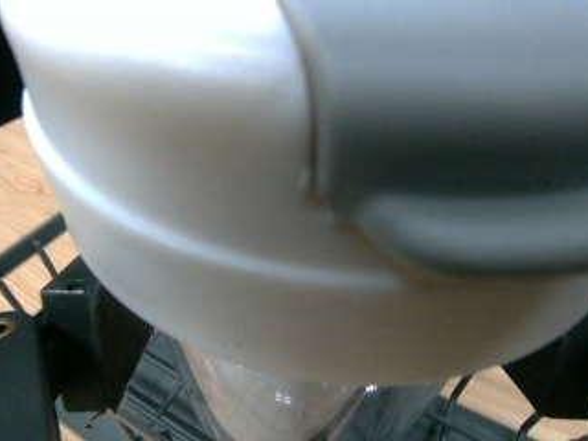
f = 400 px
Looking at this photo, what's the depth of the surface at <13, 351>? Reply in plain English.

I'd estimate 5.6 centimeters.

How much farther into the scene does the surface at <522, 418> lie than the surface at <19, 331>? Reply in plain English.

by 15.4 centimeters

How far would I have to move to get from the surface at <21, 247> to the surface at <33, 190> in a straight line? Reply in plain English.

Straight line: 22.0 centimeters.

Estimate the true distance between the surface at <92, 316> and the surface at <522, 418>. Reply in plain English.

My estimate is 23.0 centimeters.

